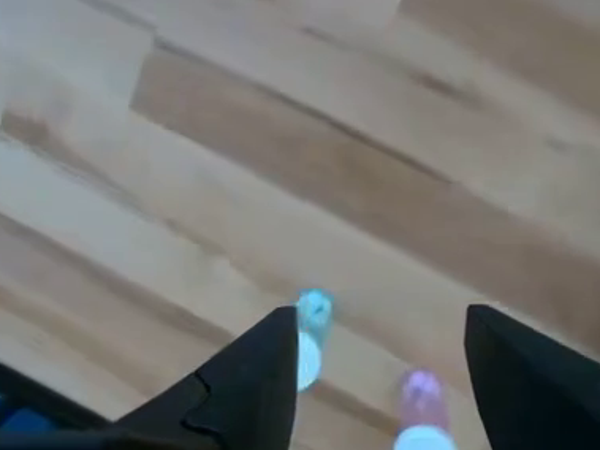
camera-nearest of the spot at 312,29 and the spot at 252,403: the spot at 252,403
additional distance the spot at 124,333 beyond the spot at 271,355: 22.4 cm
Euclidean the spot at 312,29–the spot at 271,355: 19.8 cm
